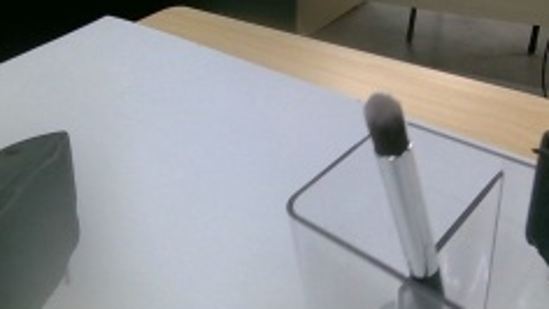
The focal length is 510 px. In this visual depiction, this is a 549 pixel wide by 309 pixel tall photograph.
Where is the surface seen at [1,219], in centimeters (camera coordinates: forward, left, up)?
(7.0, 3.8, -0.9)

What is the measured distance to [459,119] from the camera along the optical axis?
385 millimetres

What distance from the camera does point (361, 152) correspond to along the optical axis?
0.178 meters

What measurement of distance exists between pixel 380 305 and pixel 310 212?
36 millimetres

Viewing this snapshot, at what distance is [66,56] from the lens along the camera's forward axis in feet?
1.785

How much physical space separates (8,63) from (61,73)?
9.5 centimetres

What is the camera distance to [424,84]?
0.433 m

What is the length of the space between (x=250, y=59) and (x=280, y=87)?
0.116 meters

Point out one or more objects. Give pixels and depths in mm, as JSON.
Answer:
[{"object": "thin brush", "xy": [403, 196], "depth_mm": 112}]

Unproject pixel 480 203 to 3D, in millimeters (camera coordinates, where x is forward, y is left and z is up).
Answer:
(155, -62, -14)

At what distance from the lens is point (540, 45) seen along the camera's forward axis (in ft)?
5.737

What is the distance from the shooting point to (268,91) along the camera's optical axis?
41.7cm

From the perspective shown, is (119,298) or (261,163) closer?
(119,298)

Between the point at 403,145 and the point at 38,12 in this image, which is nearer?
the point at 403,145

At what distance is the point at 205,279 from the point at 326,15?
1.936 metres

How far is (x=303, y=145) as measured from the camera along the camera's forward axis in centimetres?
35.1

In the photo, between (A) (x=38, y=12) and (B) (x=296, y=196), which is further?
(A) (x=38, y=12)

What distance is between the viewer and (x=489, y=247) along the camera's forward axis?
0.181m
